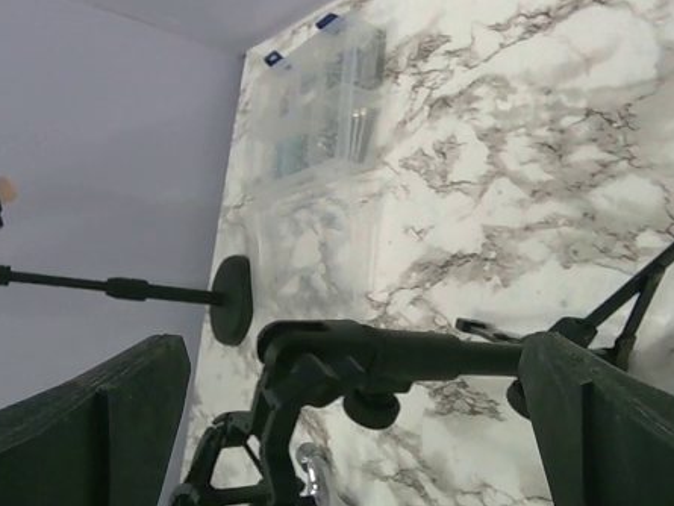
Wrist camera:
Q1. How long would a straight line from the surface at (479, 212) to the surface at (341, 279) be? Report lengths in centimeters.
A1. 17.3 cm

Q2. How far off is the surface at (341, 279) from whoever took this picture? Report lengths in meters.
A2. 0.532 m

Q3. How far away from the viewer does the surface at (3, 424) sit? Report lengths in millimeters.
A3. 91 mm

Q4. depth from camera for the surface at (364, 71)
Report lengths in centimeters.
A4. 51.3 cm

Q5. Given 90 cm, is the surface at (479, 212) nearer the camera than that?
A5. yes

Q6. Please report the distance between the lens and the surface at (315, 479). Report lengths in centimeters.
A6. 49.5 cm

